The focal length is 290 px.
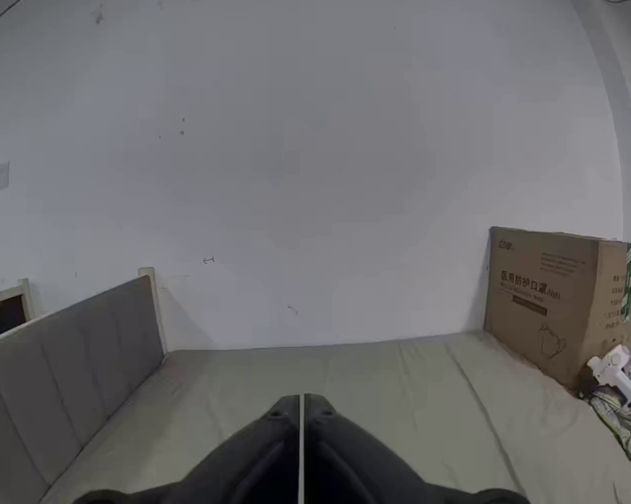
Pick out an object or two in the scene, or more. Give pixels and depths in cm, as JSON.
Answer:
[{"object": "olive-green sheet", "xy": [417, 414], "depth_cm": 66.3}]

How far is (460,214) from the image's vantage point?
1.16 metres

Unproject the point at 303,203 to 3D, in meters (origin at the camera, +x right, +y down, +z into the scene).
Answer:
(-0.045, -0.192, 1.118)

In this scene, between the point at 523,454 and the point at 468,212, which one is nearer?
the point at 523,454

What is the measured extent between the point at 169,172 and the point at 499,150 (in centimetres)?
147.9

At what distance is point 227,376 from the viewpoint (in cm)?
90.7

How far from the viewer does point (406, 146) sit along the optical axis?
43.81 inches

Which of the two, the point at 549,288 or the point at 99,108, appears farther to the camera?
the point at 99,108

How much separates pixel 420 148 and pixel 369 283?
61.2 centimetres

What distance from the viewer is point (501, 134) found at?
111.8cm

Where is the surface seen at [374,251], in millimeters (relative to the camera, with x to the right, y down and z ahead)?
(243, -3, 1153)

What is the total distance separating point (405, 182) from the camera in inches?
44.46

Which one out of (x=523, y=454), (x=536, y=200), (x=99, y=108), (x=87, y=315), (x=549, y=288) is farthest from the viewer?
(x=536, y=200)

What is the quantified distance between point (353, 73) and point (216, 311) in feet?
3.83

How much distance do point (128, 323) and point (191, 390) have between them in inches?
12.80

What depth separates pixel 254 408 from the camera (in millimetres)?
726

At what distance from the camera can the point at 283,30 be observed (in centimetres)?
103.2

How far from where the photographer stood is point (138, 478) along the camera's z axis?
16.11 inches
